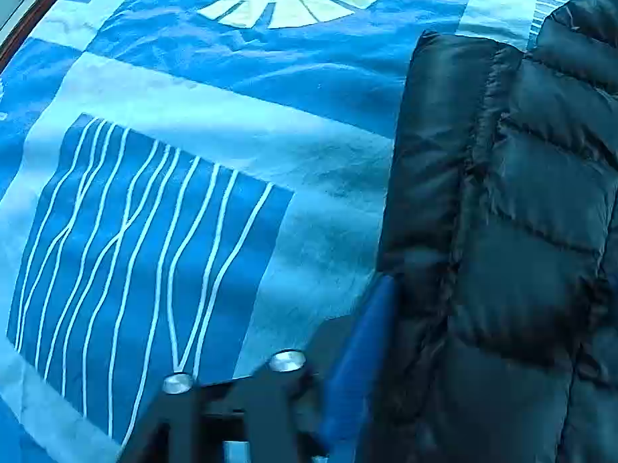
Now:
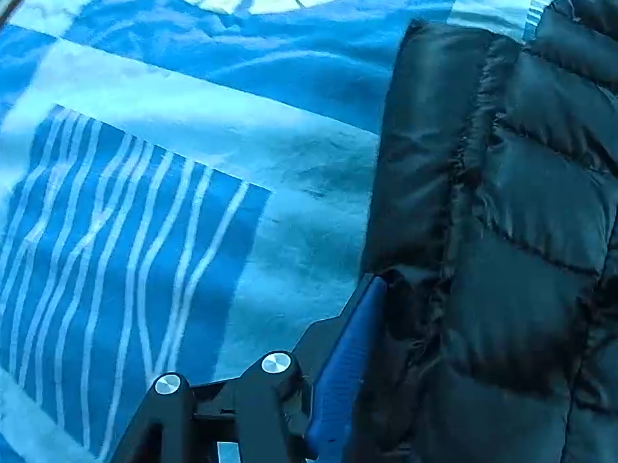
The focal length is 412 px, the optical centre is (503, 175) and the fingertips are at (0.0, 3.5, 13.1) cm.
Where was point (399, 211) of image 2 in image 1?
[412, 200]
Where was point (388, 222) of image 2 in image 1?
[403, 210]
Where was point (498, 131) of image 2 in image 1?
[503, 129]
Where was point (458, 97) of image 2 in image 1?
[467, 102]
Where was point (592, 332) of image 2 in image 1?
[594, 309]
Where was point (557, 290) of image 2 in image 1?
[559, 270]
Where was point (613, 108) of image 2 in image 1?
[610, 108]
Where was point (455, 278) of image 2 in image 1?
[463, 260]
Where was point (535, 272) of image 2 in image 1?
[538, 254]
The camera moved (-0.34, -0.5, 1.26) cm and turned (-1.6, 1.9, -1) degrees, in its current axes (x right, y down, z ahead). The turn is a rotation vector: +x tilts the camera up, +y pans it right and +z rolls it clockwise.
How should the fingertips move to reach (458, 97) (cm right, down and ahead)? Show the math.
Same point in image 1: (467, 102)
Lens distortion: small
Without the rotation = (467, 102) rotated by (1.6, -1.9, 1) degrees = (454, 89)
Shift in y = 89 - 97 = -8 px, too small to triangulate
Depth by eye ≈ 14.2 cm
Right of the camera = (x - centre x) · depth / focal length = (458 - 503) · 14.2 / 412 = -1.6 cm
Down from the camera = (y - centre y) · depth / focal length = (97 - 175) · 14.2 / 412 = -2.7 cm
Offset = (right, down, depth) - fingertips = (-1.6, -2.7, 14.2) - (0.0, 3.5, 13.1) = (-1.6, -6.2, 1.1) cm
Is that point where the fingertips would close? no
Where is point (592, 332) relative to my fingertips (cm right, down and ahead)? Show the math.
Same point in image 1: (594, 309)
Lens distortion: too large to triangulate
Depth by eye ≈ 11.3 cm
Right of the camera ≈ 2.6 cm
Down from the camera ≈ 4.6 cm
Offset = (right, down, depth) - fingertips = (2.6, 4.6, 11.3) - (0.0, 3.5, 13.1) = (2.6, 1.1, -1.8) cm
Is that point where the fingertips would close? maybe
